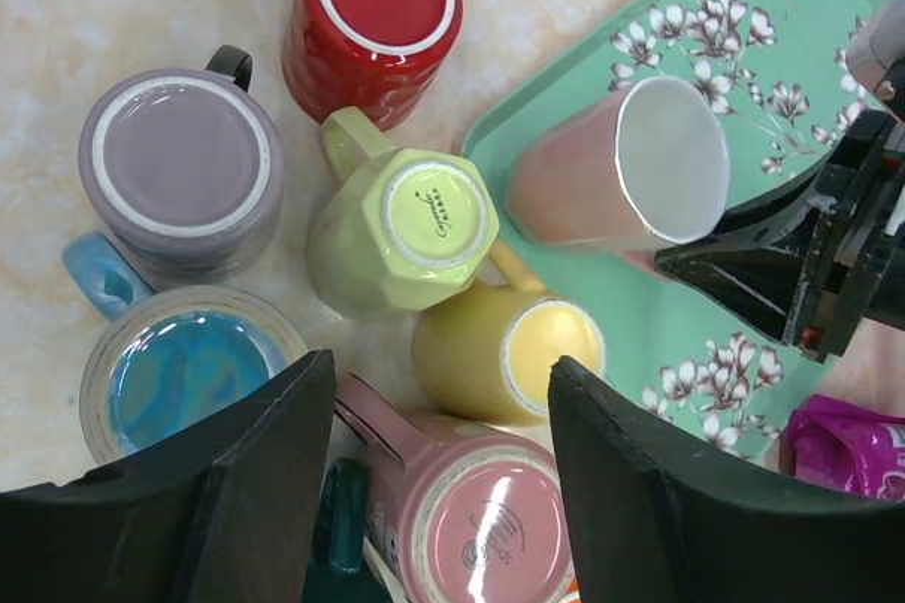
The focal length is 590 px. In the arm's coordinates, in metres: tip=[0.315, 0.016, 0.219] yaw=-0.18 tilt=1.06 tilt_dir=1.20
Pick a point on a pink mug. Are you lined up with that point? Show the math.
Pink mug: pixel (465, 505)
Spot straight below the gripper: (346, 381)
Gap right in the picture ≈ 0.041 m
Gap up in the picture ≈ -0.051 m
Picture right, in the arm's axes = (cos(yaw), sin(yaw)) = (cos(-0.18), sin(-0.18)) = (0.984, -0.179)
Picture up, in the arm's axes = (-sin(yaw), cos(yaw)) = (0.179, 0.984)
Move = gap right × picture right + gap up × picture up = 0.041 × (0.984, -0.179) + (-0.051) × (0.179, 0.984) = (0.031, -0.058) m
Target = tip + move = (0.315, 0.016) + (0.031, -0.058) = (0.346, -0.042) m
Length of the move = √(0.031² + (-0.058)²) = 0.066 m
Lined up (within 0.02 m)? 0.066 ≥ 0.02, so no
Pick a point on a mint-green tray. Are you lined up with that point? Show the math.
Mint-green tray: pixel (684, 358)
Spot straight below the gripper: (346, 381)
Gap right in the picture ≈ 0.250 m
Gap up in the picture ≈ 0.018 m
Picture right, in the arm's axes = (cos(yaw), sin(yaw)) = (cos(-0.18), sin(-0.18)) = (0.984, -0.179)
Picture up, in the arm's axes = (-sin(yaw), cos(yaw)) = (0.179, 0.984)
Move = gap right × picture right + gap up × picture up = 0.250 × (0.984, -0.179) + 0.018 × (0.179, 0.984) = (0.249, -0.027) m
Target = tip + move = (0.315, 0.016) + (0.249, -0.027) = (0.564, -0.011) m
Length of the move = √(0.249² + (-0.027)²) = 0.250 m
Lined up (within 0.02 m)? 0.250 ≥ 0.02, so no
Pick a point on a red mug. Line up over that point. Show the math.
Red mug: pixel (375, 12)
Spot straight below the gripper: (346, 381)
Gap right in the picture ≈ 0.003 m
Gap up in the picture ≈ 0.175 m
Picture right, in the arm's axes = (cos(yaw), sin(yaw)) = (cos(-0.18), sin(-0.18)) = (0.984, -0.179)
Picture up, in the arm's axes = (-sin(yaw), cos(yaw)) = (0.179, 0.984)
Move = gap right × picture right + gap up × picture up = 0.003 × (0.984, -0.179) + 0.175 × (0.179, 0.984) = (0.034, 0.172) m
Target = tip + move = (0.315, 0.016) + (0.034, 0.172) = (0.349, 0.188) m
Length of the move = √(0.034² + 0.172²) = 0.175 m
Lined up before moving (within 0.02 m)? 0.175 ≥ 0.02, so no
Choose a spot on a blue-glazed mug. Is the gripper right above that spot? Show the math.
Blue-glazed mug: pixel (185, 351)
Spot straight below the gripper: (346, 381)
Gap right in the picture ≈ -0.069 m
Gap up in the picture ≈ 0.010 m
Picture right, in the arm's axes = (cos(yaw), sin(yaw)) = (cos(-0.18), sin(-0.18)) = (0.984, -0.179)
Picture up, in the arm's axes = (-sin(yaw), cos(yaw)) = (0.179, 0.984)
Move = gap right × picture right + gap up × picture up = -0.069 × (0.984, -0.179) + 0.010 × (0.179, 0.984) = (-0.066, 0.022) m
Target = tip + move = (0.315, 0.016) + (-0.066, 0.022) = (0.249, 0.038) m
Length of the move = √((-0.066)² + 0.022²) = 0.070 m
Lined up (within 0.02 m)? 0.070 ≥ 0.02, so no
